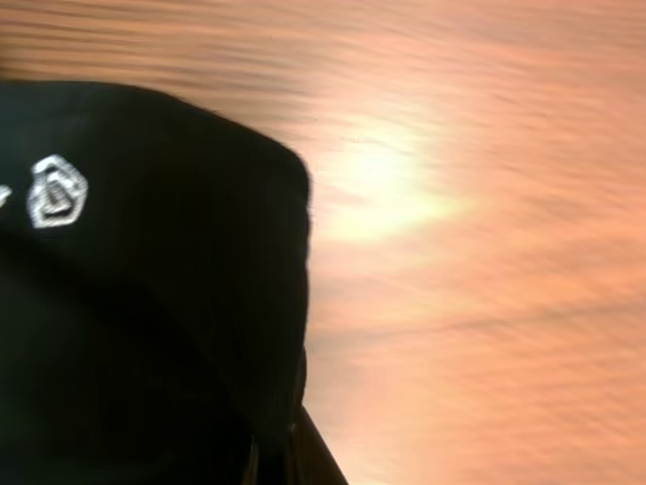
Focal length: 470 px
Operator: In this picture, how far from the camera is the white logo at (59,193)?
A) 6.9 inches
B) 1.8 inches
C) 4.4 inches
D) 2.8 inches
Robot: A
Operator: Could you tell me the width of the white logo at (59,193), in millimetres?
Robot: 22 millimetres.
